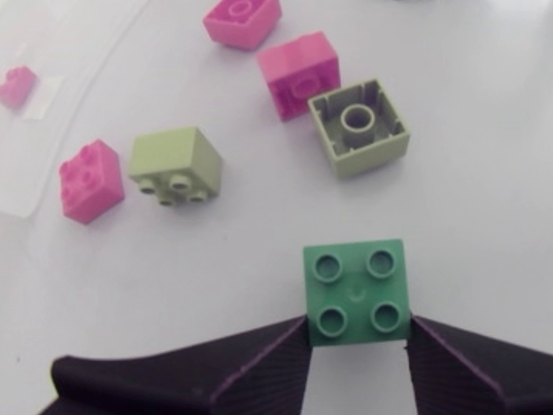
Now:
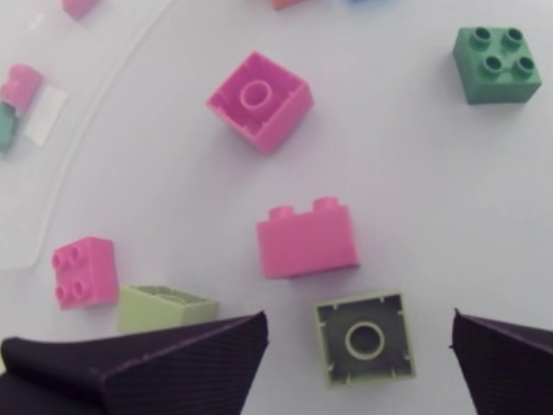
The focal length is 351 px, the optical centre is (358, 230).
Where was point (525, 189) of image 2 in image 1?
[454, 35]
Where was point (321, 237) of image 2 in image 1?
[307, 48]
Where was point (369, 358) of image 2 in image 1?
[366, 131]
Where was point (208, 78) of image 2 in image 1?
[195, 24]
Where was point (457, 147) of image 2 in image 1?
[394, 20]
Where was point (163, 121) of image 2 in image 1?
[160, 58]
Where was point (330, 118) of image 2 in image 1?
[296, 22]
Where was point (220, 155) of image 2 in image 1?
[213, 62]
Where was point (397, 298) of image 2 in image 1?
[375, 84]
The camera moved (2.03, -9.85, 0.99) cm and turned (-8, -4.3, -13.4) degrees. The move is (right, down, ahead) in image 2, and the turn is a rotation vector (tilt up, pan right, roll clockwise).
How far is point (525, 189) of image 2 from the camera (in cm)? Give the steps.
Match in image 1: (454, 35)
Lens distortion: too large to triangulate
Depth ≈ 14.1 cm
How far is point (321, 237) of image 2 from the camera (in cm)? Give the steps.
Match in image 1: (307, 48)
Lens distortion: too large to triangulate
Depth ≈ 11.2 cm
